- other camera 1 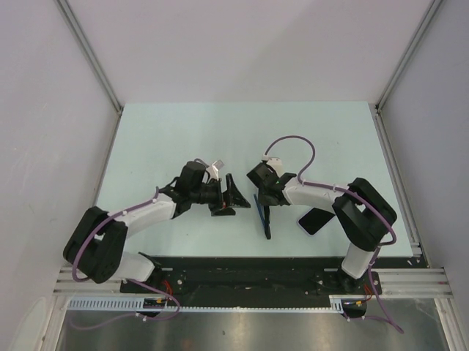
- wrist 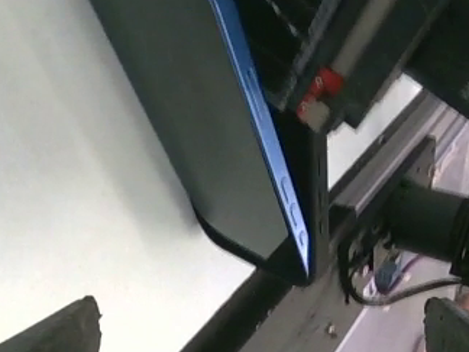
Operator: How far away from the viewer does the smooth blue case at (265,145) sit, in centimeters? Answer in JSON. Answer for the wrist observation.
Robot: {"answer_cm": 19.1}
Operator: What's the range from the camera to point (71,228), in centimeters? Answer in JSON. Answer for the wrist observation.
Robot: {"answer_cm": 22.1}
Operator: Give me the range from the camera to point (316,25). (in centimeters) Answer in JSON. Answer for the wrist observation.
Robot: {"answer_cm": 16.4}
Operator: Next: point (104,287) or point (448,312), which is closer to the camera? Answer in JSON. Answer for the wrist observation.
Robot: {"answer": "point (448,312)"}
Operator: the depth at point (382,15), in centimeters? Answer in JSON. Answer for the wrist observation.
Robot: {"answer_cm": 15.1}
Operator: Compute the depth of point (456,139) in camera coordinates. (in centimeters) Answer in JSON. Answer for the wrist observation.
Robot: {"answer_cm": 65.8}
